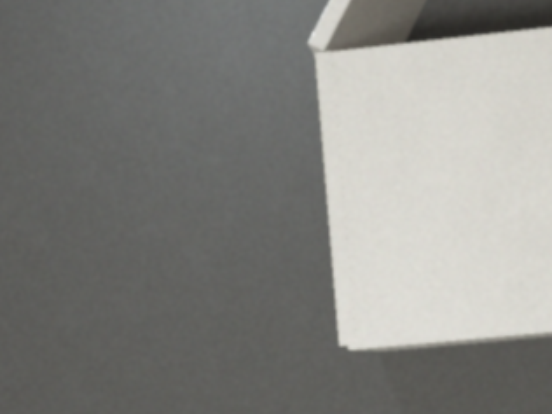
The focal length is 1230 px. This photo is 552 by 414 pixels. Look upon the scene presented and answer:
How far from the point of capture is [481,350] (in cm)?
120.9

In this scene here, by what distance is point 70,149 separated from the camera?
1.303 meters

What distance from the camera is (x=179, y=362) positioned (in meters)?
1.257

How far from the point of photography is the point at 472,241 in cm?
90.9

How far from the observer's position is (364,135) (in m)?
0.932

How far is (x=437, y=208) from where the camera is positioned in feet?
3.007

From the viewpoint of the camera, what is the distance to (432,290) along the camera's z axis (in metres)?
0.910

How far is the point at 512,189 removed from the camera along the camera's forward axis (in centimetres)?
90.9

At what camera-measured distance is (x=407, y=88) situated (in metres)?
0.931
